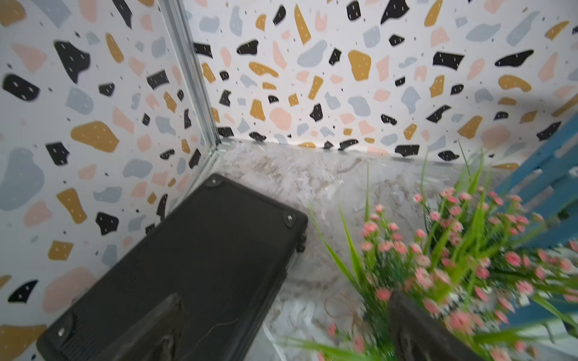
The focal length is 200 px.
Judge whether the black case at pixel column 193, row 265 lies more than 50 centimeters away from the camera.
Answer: No
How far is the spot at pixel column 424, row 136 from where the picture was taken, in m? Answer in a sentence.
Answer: Seen from the camera, the spot at pixel column 424, row 136 lies at a depth of 0.48 meters.
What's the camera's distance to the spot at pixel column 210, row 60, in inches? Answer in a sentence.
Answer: The spot at pixel column 210, row 60 sits 17 inches from the camera.
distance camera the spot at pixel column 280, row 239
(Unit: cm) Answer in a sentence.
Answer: From where the picture was taken, the spot at pixel column 280, row 239 is about 30 centimeters away.
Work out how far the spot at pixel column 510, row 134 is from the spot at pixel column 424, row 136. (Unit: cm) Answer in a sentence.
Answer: A string stretched from the spot at pixel column 510, row 134 to the spot at pixel column 424, row 136 would measure 17 centimeters.
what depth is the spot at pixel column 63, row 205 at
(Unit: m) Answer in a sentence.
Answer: In this image, the depth of the spot at pixel column 63, row 205 is roughly 0.27 meters.
